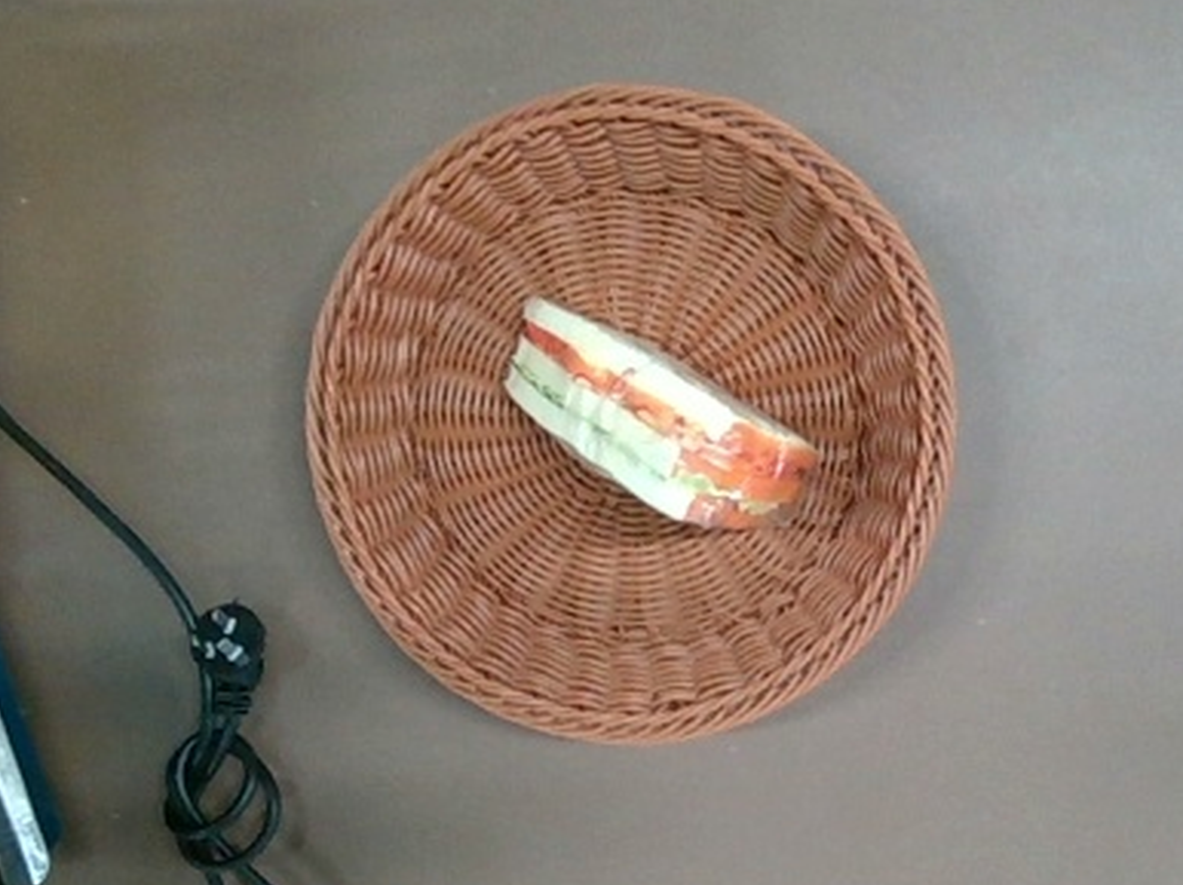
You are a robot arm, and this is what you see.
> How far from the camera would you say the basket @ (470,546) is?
about 587 millimeters
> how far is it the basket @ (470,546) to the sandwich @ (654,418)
about 153 millimeters
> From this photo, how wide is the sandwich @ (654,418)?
about 52 millimeters
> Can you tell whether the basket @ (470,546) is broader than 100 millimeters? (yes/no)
yes
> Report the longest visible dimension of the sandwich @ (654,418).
about 144 millimeters
